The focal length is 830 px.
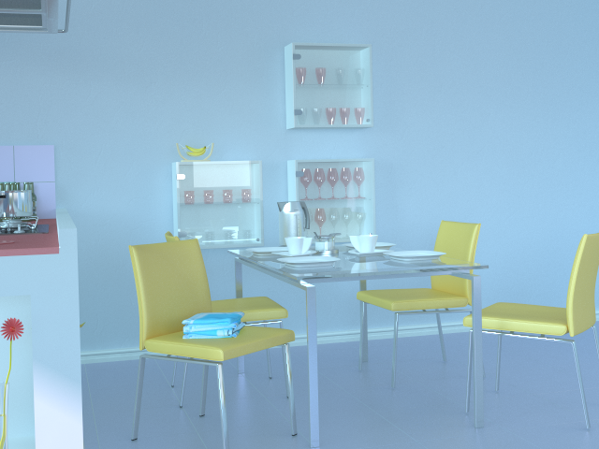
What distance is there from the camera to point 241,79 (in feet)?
14.6

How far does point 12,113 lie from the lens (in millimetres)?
4117

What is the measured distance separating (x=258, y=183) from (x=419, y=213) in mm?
1019

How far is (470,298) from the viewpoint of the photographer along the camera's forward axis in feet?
12.3

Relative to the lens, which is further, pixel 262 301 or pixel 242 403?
pixel 262 301

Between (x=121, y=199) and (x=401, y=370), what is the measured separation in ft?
5.46

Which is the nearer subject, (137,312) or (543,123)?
(137,312)

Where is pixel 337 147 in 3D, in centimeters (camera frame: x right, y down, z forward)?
(21, -43, 462)

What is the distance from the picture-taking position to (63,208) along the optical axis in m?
4.21

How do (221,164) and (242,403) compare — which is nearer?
(242,403)

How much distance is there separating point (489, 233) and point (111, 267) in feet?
7.18

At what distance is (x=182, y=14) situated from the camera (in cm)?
433

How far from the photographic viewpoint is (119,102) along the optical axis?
4264 millimetres

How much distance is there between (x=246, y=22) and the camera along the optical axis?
4.43 m

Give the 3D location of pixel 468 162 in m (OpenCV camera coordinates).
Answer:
(0.99, -0.36, 4.85)

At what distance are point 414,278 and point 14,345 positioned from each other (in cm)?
267

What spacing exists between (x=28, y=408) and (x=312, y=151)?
2.36 m

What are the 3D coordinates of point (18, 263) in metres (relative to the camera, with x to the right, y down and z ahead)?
(-0.78, 0.11, 2.29)

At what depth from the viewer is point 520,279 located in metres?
4.99

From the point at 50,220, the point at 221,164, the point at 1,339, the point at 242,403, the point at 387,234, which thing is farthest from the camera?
the point at 387,234

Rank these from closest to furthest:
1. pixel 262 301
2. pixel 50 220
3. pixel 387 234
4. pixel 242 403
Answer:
pixel 242 403
pixel 262 301
pixel 50 220
pixel 387 234

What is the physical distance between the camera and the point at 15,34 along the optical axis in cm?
410

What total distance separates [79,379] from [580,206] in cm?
364
